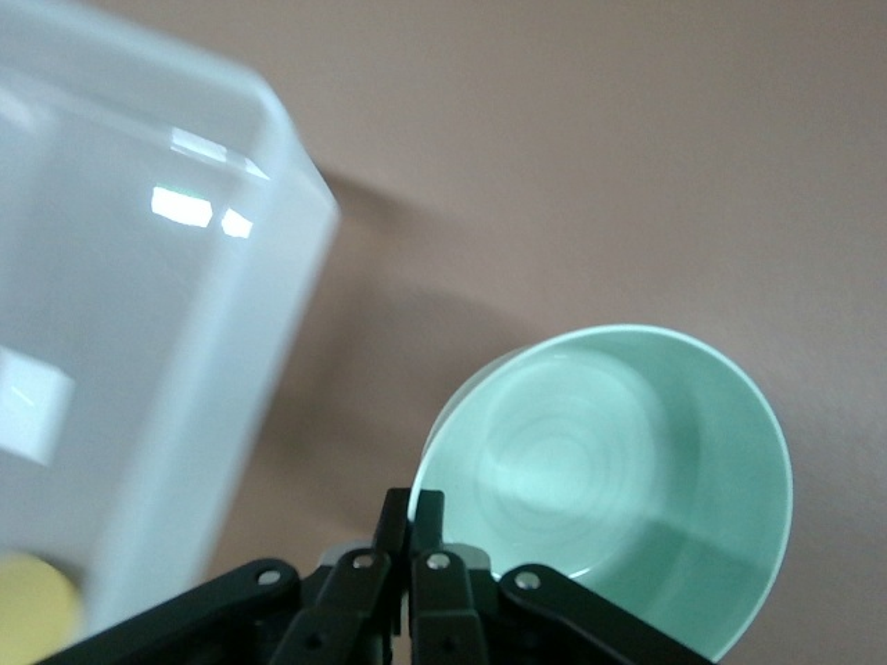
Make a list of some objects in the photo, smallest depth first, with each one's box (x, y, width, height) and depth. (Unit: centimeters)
- yellow round object: [0, 554, 80, 111]; 23.3 cm
- clear plastic container: [0, 0, 337, 633]; 25.4 cm

